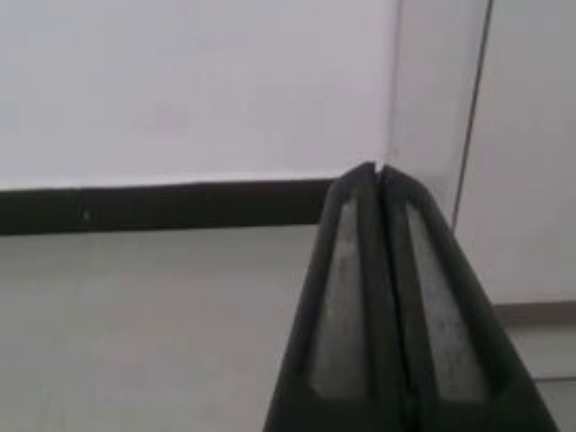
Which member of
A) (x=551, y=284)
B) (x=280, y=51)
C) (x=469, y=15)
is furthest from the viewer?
(x=280, y=51)

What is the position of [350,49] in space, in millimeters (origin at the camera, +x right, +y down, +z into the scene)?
(75, -202, 836)

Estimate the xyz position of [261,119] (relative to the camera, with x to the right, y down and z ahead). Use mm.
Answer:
(-35, -124, 894)

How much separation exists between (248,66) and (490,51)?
1.301 ft

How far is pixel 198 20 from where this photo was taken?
0.807m

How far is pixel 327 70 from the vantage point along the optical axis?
85.1cm

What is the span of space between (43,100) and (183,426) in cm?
43.1

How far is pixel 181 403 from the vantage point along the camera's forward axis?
2.635 feet

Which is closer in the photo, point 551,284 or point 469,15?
point 469,15

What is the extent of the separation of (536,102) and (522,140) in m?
0.037

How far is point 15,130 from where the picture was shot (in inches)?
35.01

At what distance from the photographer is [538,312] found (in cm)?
82.0

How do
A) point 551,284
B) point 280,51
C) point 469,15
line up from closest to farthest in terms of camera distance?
point 469,15
point 551,284
point 280,51

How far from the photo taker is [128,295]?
2.979ft

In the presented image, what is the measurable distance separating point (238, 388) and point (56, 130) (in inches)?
15.76

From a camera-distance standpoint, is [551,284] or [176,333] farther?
[176,333]

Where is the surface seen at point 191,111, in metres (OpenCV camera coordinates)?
(-0.123, -0.133, 0.881)

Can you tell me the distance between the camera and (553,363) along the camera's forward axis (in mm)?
813

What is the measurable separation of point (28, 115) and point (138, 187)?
0.538 feet

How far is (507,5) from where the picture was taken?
489 mm

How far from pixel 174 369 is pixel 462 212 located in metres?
0.412

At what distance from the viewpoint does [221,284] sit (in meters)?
0.918
